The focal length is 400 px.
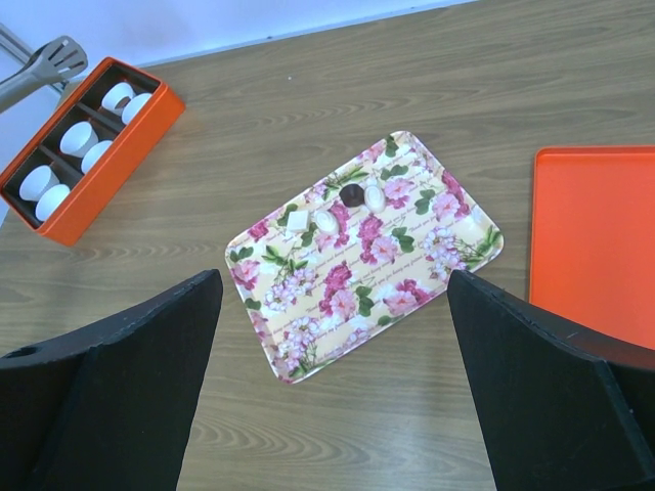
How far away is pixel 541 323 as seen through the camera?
0.314 feet

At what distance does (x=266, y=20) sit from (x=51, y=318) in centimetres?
60.9

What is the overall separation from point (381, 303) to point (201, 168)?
37.3 centimetres

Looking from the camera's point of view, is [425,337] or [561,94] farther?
[561,94]

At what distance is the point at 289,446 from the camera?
0.431 meters

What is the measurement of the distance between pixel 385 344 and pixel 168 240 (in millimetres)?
362

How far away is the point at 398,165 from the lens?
519 mm

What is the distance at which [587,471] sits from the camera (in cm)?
7.4

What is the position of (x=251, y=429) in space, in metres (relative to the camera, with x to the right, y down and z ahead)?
(-0.091, 0.205, 0.452)

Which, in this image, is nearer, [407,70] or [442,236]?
[442,236]

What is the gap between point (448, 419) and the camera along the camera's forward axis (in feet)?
1.291

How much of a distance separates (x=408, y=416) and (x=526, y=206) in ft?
0.868

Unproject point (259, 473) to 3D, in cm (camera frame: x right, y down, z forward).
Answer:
(-7.8, 24.4, 43.0)

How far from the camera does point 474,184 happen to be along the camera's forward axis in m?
0.479

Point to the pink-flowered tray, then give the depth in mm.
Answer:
[307, 327], 473 mm

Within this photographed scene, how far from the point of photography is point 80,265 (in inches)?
25.15

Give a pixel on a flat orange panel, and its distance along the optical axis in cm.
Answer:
(599, 235), 41.1 cm

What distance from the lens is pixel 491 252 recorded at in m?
0.435

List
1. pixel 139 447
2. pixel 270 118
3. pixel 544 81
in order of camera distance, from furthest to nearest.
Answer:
1. pixel 270 118
2. pixel 544 81
3. pixel 139 447
